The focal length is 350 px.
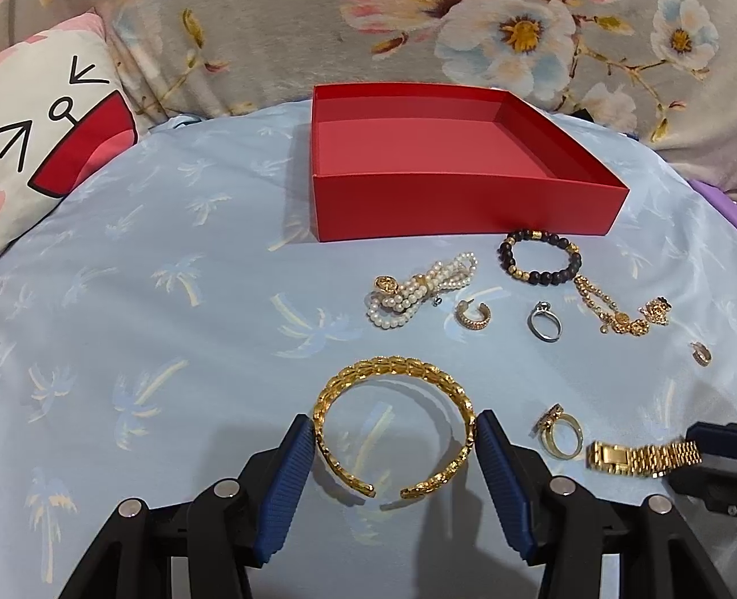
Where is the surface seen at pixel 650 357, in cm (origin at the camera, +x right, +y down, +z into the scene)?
(16.6, 3.1, 15.6)

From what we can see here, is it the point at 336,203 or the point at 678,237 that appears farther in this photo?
the point at 678,237

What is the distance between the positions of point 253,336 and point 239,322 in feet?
0.043

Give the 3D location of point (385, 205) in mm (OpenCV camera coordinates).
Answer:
(10, -58, 211)

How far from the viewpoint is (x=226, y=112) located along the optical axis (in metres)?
0.480

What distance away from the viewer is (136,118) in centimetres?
39.9

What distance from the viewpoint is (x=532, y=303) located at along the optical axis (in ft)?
0.615

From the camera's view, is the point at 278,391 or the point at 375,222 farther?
the point at 375,222

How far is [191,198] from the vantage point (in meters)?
0.279

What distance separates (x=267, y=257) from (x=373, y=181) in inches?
3.13

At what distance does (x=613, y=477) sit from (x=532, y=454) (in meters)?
0.073

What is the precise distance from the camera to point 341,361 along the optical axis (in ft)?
0.516

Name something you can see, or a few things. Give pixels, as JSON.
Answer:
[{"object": "gold cuff bangle", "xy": [392, 379]}, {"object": "gold ring", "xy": [561, 433]}, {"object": "pearl bracelet", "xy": [421, 293]}, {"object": "black bead bracelet", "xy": [541, 256]}, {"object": "cartoon cat pillow", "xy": [20, 150]}, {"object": "silver ring", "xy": [545, 322]}]

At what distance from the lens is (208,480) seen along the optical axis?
11.3cm

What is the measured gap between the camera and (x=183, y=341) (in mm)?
163

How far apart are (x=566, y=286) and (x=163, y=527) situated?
0.234 metres

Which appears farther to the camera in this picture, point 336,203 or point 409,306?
point 336,203

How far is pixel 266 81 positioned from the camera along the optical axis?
44.9 cm
